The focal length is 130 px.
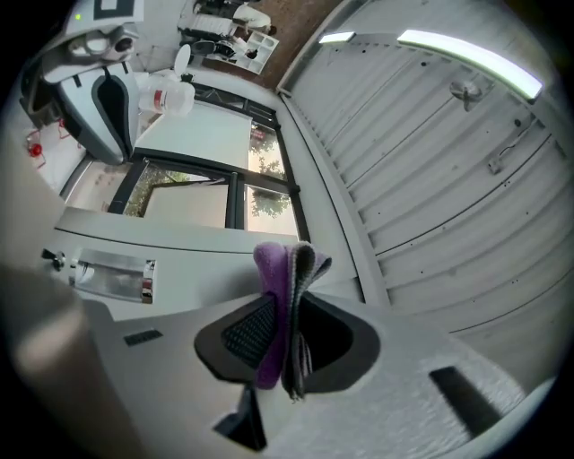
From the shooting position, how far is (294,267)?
0.101 m

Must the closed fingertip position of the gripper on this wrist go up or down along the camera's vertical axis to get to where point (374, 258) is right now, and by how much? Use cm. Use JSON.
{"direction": "down", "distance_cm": 21.8}

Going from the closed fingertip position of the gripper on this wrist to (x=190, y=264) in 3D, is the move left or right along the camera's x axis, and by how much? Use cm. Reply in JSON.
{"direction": "left", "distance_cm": 10.1}

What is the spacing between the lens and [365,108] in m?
1.125

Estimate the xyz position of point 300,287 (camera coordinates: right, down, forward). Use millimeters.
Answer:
(9, 47, 97)

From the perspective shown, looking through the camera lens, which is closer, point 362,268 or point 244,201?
point 362,268

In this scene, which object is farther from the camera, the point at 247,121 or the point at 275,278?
the point at 247,121

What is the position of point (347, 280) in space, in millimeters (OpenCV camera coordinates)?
(427, 394, 893)

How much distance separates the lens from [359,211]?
1199mm

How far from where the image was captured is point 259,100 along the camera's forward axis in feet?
8.162

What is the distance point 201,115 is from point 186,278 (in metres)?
2.415

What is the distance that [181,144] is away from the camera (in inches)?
41.50

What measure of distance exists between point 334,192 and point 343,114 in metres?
1.183

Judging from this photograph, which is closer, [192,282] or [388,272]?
[192,282]

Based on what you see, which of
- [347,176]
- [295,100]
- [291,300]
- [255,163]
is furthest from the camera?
[295,100]

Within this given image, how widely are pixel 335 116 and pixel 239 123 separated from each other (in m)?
1.460

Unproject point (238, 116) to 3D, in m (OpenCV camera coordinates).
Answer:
(-0.856, -1.861, 1.886)

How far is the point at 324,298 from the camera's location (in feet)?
0.300

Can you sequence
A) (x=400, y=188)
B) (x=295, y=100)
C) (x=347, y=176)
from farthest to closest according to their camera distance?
(x=295, y=100) > (x=347, y=176) > (x=400, y=188)

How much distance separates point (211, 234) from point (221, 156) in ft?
4.846

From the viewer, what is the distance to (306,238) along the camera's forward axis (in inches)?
50.50

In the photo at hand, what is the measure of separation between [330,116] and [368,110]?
0.660 meters

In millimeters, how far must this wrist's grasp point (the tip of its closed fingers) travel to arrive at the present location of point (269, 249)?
35

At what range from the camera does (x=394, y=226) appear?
91.6 centimetres

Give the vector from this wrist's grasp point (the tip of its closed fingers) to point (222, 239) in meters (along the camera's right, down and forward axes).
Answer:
(-0.069, -0.036, 0.043)

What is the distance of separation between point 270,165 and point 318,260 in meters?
1.725

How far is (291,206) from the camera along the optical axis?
1.474 metres
